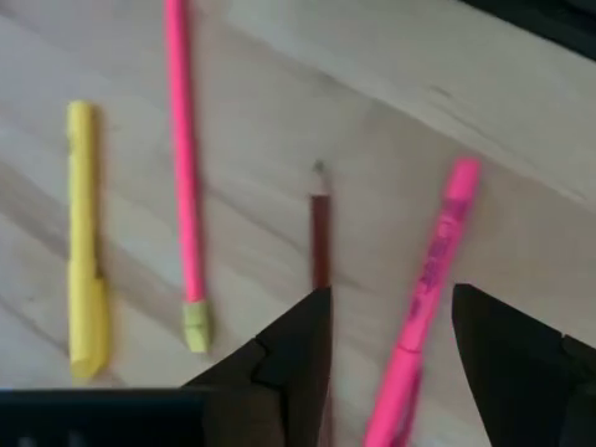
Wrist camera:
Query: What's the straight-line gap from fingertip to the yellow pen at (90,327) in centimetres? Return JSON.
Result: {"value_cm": 15.4}
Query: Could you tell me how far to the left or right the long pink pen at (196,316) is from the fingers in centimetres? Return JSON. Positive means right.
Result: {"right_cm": -7.7}
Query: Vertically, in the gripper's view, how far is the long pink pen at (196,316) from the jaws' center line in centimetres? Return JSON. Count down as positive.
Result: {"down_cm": 3.8}
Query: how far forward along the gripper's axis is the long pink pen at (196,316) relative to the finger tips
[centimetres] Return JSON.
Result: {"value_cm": 5.0}
